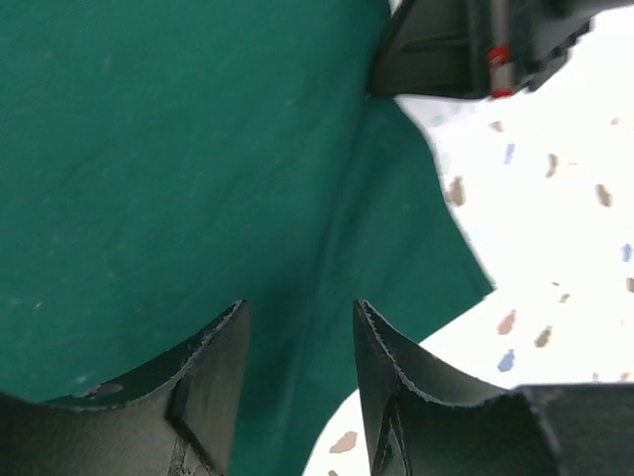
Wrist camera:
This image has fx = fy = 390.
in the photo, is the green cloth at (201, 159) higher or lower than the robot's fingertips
higher
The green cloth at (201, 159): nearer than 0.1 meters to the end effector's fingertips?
yes
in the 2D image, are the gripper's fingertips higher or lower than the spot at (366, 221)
lower
